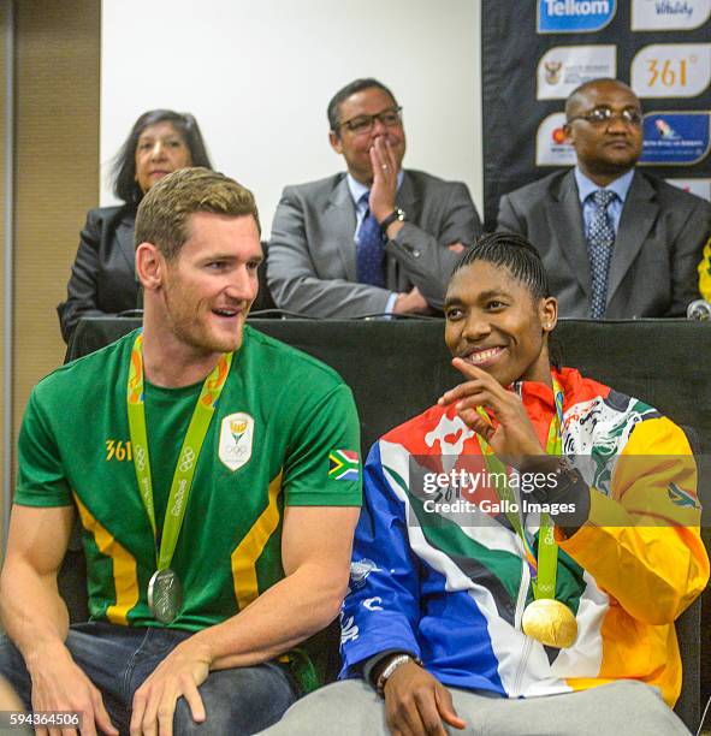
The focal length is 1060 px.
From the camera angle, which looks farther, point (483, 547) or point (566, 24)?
point (566, 24)

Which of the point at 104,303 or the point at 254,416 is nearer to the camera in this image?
the point at 254,416

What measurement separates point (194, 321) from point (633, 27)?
290cm

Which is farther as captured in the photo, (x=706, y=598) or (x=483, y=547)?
(x=706, y=598)

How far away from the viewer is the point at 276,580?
1742mm

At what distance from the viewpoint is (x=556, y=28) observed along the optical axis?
4082mm

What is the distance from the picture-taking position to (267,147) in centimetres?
440

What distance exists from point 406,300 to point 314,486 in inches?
66.5

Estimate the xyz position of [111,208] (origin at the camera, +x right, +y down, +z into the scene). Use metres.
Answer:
(-0.88, -0.57, 3.81)

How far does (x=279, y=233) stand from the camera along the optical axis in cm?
370

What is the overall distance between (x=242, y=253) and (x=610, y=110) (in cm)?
229

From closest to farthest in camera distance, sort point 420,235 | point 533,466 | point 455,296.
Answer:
point 533,466, point 455,296, point 420,235

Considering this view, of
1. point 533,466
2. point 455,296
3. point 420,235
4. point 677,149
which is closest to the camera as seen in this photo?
point 533,466

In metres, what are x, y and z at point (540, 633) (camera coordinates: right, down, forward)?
(0.28, 0.40, 1.60)

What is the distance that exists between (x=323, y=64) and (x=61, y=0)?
1201 mm

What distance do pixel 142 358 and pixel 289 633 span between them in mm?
539

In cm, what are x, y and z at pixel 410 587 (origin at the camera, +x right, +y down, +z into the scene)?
(9, 36, 172)

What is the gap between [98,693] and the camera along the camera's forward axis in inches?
64.2

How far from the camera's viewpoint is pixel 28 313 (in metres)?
4.63

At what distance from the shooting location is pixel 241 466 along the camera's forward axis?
5.75 feet

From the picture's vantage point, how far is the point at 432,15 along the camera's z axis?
4.29m

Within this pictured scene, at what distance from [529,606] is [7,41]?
3.87 meters

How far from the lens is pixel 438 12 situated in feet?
14.1
